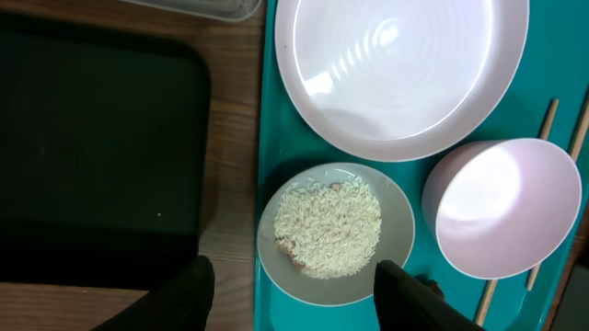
> How big is the sideways gap from the hand to the bowl located at (340, 291), and which way, in cm? Count right as positive.
+3.9
> Quick one: gripper-relative move to the teal tray located at (553, 72), all three components, in cm? Positive means right and up and forward.
[+22.1, +3.3, +19.2]
> Operator check: the black tray located at (105, 90) left or right of TCP?
left
> Quick one: in the hand's frame, is the black tray located at (105, 90) up or down from the tool line, and how far, in cm? Positive means up.
+2.5
> How far must the end effector move forward until its tips are level with the bowl located at (340, 291), in cm?
10.7
> Determine if the end effector, advanced 7.3 centimeters along its pointing direction, would still be short of the black tray located at (105, 90).
yes
